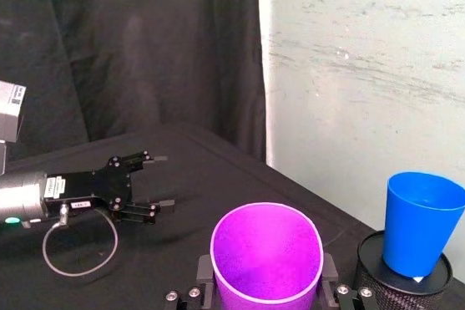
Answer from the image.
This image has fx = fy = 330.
**Question:** The purple cup seen at x=267, y=252 is how far from the blue cup seen at x=413, y=240? Give it in m. Return JSON.
**Answer:** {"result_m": 0.163}

**Question:** How big is the blue cup seen at x=413, y=240 along its longest side? Give it in m. Return JSON.
**Answer:** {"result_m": 0.095}

**Question:** Hey, which is nearer the camera, the purple cup seen at x=267, y=252 or the blue cup seen at x=413, y=240? Return JSON.
**Answer:** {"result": "purple cup"}

